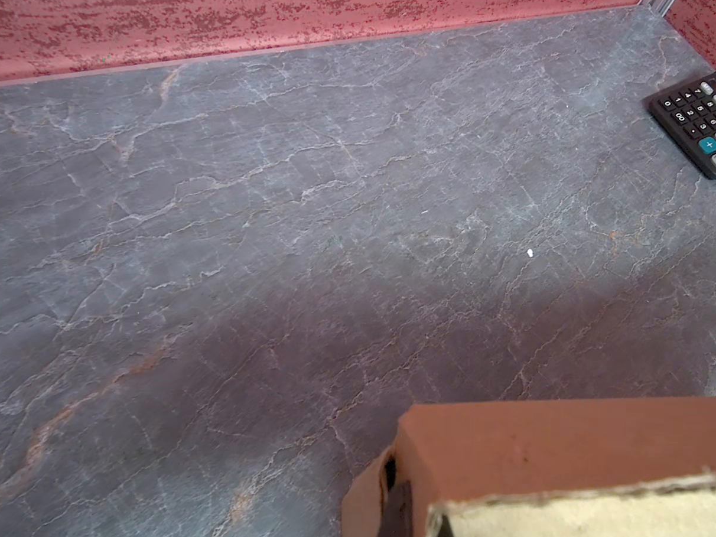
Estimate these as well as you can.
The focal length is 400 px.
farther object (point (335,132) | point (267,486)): Point (335,132)
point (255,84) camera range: 39.2 cm
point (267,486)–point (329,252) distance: 15.4 cm
